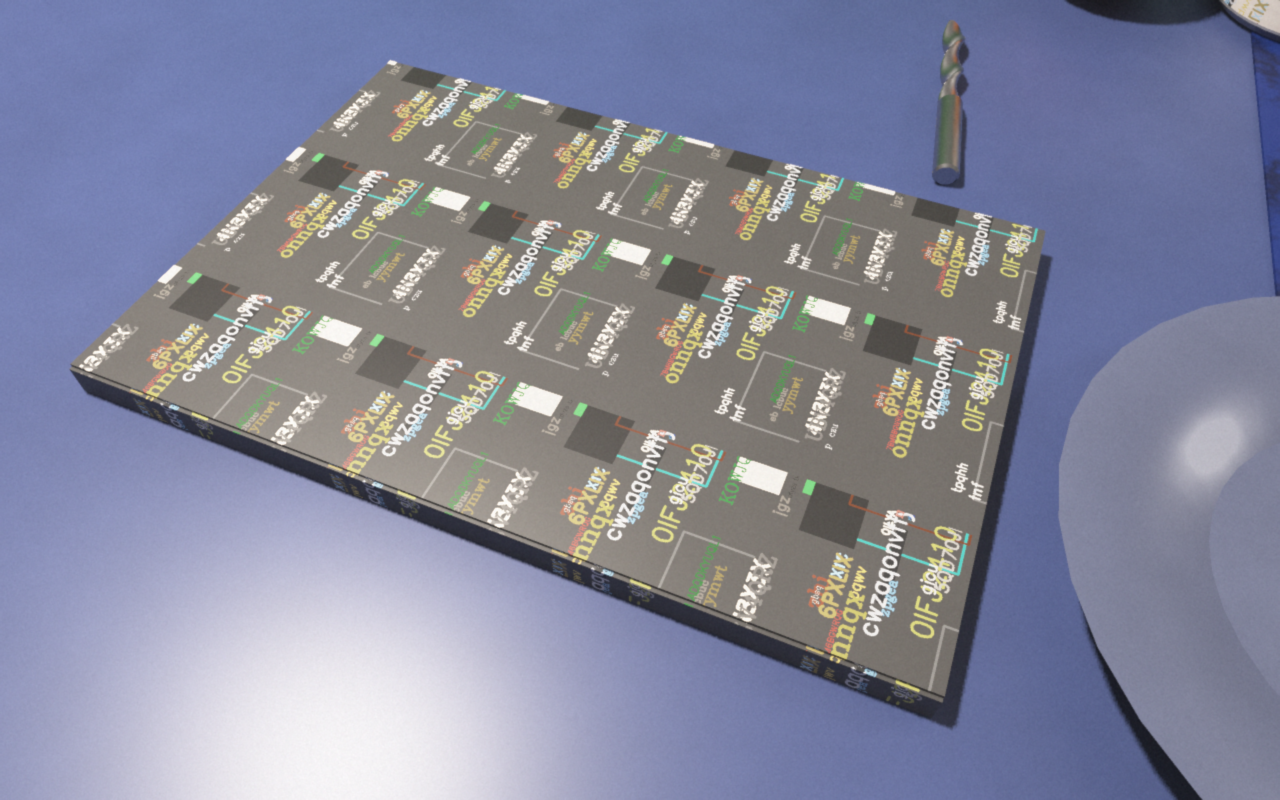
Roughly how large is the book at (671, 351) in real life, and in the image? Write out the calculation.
Actual size ≈ 23.2 cm
Endpoints: (253, 190), (992, 475)
Size in pixels = √((992 − 253)² + (475 − 190)²) = 792 px
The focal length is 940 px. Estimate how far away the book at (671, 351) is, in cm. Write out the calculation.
Depth = focal length × actual size ÷ size in pixels = 940 × 23.2 ÷ 792 = 27.5 cm
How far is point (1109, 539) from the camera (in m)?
0.214
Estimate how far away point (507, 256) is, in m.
0.277
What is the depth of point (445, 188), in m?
0.296
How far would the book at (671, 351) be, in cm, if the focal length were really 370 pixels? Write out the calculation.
Depth = focal length × actual size ÷ size in pixels = 370 × 23.2 ÷ 792 = 10.8 cm
